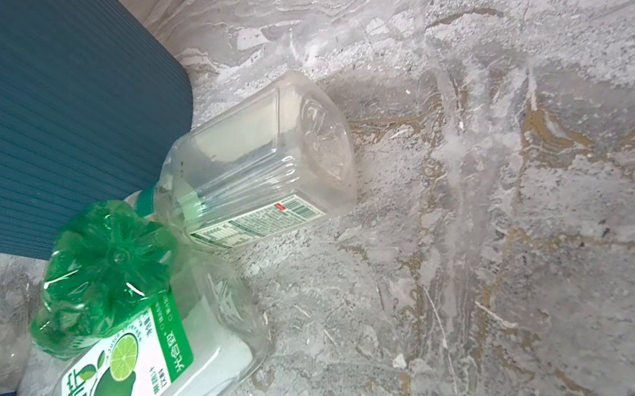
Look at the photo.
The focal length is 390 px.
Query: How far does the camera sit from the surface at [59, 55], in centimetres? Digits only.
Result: 20.8
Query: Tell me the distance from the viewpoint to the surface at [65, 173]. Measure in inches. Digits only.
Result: 8.9
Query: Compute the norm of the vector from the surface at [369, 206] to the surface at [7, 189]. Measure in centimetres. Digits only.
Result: 20.4
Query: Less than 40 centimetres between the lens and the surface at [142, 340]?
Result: yes
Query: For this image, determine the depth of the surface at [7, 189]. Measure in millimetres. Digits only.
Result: 210
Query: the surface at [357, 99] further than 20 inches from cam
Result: no
